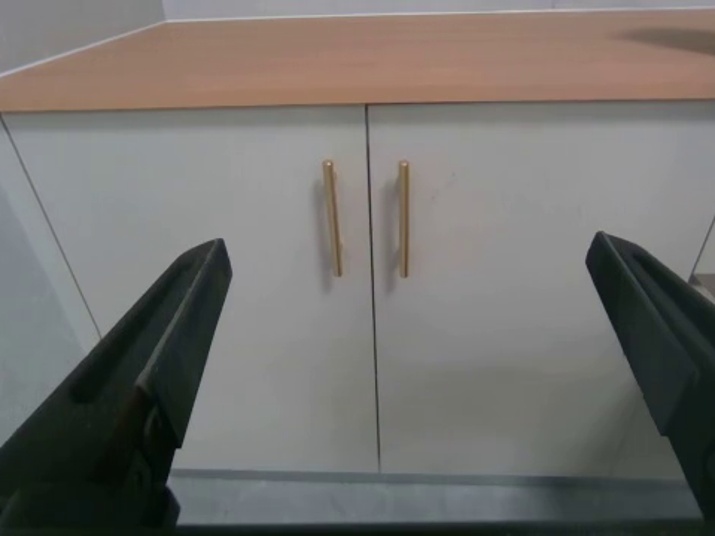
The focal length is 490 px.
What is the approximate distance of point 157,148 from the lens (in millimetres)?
544

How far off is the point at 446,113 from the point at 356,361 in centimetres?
37.6

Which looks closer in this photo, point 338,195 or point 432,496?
point 338,195

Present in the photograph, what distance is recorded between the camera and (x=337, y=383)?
743 mm

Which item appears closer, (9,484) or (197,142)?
(9,484)

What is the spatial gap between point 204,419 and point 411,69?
0.62 m

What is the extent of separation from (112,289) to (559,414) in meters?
0.69

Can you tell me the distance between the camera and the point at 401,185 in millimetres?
514

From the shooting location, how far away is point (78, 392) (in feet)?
0.27

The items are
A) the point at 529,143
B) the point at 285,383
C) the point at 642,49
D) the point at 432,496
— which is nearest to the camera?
the point at 529,143

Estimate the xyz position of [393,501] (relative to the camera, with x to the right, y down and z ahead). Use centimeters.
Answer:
(7.1, 44.9, 92.9)

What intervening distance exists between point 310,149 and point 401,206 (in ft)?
0.38

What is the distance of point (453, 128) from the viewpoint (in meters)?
0.51

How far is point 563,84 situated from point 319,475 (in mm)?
807

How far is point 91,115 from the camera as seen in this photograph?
0.53m

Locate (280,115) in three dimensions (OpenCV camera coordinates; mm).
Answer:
(-79, -159, 511)

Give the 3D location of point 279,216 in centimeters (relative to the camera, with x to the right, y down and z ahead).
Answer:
(-9.2, -6.1, 58.2)

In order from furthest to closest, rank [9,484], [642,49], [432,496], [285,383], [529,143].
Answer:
1. [432,496]
2. [285,383]
3. [642,49]
4. [529,143]
5. [9,484]

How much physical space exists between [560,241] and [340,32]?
499mm

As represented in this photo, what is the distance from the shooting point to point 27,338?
0.64m

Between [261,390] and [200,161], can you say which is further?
[261,390]

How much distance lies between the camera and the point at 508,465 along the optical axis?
0.84 metres

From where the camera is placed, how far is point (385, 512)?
909mm
